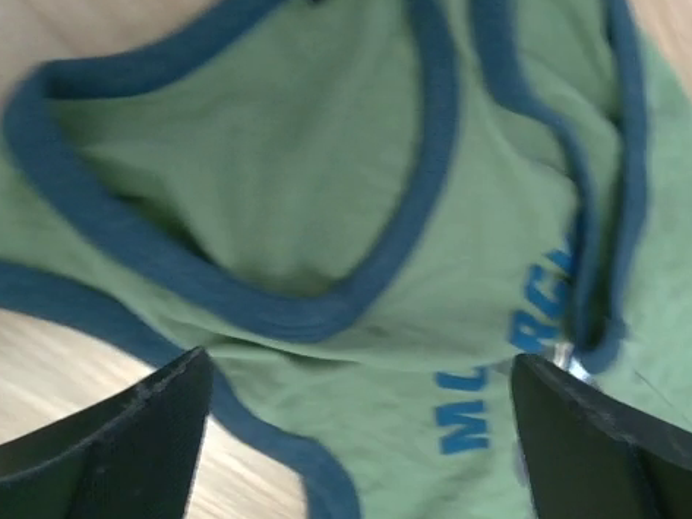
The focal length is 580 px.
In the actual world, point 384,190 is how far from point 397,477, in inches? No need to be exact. Around 6 inches, point to point.
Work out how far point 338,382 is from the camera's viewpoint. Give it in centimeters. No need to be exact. It's 26 centimeters away.
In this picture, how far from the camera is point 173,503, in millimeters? Estimated at 119 millimeters.
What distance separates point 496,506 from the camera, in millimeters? About 320 millimeters.
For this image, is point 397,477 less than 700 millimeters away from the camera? Yes.
